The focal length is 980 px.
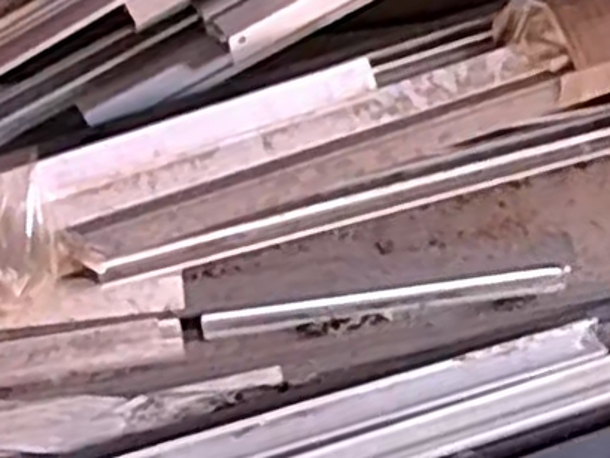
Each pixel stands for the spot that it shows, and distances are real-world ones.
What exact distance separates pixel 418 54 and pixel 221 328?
0.24 m

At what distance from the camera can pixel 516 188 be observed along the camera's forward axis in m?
0.79

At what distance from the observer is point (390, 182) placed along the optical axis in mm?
720

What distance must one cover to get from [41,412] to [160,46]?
0.921 ft

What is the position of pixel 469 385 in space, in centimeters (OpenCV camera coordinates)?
(11.0, 10.6, 67.1)

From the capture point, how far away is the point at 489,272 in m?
0.71

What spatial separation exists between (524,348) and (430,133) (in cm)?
16.5

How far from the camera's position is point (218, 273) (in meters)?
0.73

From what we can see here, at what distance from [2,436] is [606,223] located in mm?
478

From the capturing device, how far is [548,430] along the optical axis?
667 millimetres

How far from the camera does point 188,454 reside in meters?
0.65

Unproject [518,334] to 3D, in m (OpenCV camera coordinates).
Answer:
(0.149, 0.075, 0.701)

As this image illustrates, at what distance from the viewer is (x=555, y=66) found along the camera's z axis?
0.73m

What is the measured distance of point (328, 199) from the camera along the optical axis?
70.8cm

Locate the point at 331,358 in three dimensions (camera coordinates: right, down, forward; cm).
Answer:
(1.9, 9.4, 70.7)

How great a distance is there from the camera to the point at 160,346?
0.68 metres

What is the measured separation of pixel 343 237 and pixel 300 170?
0.307 ft

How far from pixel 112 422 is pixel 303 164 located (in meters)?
0.22
